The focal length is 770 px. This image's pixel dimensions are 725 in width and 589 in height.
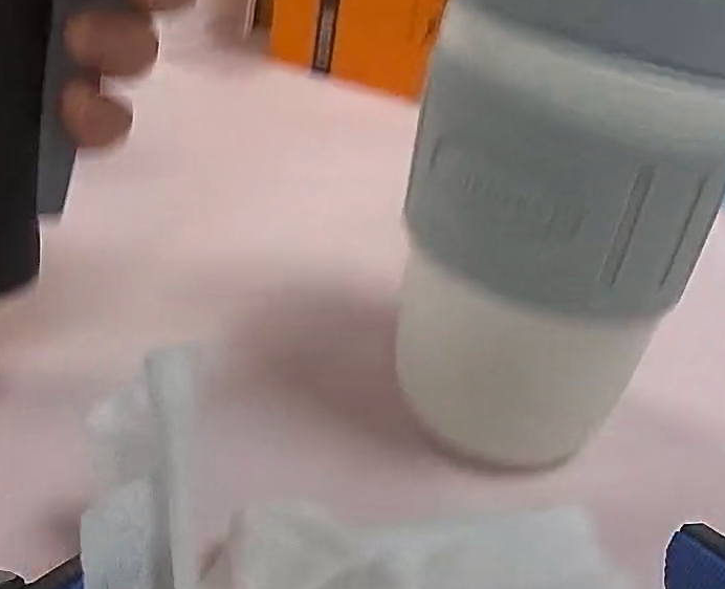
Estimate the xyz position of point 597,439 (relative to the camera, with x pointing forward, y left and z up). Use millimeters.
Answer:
(247, -77, -47)

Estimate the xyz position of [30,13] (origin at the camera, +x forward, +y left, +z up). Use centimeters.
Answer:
(16.6, 7.9, 6.7)

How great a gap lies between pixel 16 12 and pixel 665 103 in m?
0.15

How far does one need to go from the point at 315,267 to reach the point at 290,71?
25.9cm

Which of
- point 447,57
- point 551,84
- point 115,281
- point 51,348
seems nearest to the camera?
point 551,84

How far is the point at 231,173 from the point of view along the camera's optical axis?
37.5cm

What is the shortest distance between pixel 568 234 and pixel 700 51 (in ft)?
0.17

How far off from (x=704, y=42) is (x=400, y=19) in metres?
0.36

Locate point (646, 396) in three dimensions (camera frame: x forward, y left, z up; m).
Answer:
(0.272, -0.104, -0.037)

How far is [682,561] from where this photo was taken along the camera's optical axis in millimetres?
119

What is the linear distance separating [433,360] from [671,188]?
8.1 centimetres

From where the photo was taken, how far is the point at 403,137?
455 mm

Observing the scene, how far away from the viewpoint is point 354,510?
0.21 meters

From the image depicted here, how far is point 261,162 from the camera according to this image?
39.1 cm

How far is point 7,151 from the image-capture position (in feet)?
0.57

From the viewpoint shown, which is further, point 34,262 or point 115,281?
point 115,281

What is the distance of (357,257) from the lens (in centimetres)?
32.6

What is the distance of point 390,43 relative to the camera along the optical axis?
0.50 metres

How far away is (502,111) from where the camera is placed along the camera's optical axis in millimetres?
171

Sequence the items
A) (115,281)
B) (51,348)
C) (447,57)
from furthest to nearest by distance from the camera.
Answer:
(115,281) > (51,348) > (447,57)

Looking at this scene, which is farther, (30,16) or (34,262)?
(34,262)

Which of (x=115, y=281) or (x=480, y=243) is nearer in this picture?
(x=480, y=243)

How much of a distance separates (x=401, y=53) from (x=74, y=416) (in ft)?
1.16
